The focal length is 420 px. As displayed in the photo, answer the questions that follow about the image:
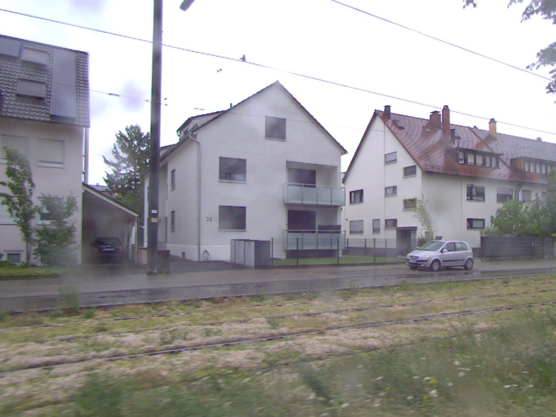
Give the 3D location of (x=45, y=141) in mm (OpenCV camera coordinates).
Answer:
(-11050, -3036, 21515)

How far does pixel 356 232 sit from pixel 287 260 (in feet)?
57.7

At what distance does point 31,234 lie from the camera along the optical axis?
21009 millimetres

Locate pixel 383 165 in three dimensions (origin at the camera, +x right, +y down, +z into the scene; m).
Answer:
(9.10, -3.54, 35.97)

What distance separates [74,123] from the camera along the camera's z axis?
2136 centimetres

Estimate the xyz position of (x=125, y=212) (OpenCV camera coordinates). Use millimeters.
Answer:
(-8549, 264, 24806)

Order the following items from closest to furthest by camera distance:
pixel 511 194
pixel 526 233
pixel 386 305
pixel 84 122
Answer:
pixel 386 305 < pixel 84 122 < pixel 526 233 < pixel 511 194

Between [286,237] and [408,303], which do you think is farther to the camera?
[286,237]

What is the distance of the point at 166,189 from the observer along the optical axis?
105 ft

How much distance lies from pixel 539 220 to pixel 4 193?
113ft

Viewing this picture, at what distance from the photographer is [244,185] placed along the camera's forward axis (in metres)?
26.2

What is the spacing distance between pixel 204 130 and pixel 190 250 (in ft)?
22.3

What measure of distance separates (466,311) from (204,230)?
1844 cm

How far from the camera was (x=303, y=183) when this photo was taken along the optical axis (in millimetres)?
29570

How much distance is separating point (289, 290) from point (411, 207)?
23.9 meters

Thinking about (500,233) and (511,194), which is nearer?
(500,233)

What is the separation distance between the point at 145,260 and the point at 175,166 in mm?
9607

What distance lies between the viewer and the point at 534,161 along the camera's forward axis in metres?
39.4

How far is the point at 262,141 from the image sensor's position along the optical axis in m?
26.8

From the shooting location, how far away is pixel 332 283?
11626 mm

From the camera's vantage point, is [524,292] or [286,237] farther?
[286,237]

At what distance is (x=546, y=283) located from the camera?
526 inches

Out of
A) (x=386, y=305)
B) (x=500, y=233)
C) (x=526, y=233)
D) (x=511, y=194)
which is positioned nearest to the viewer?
(x=386, y=305)
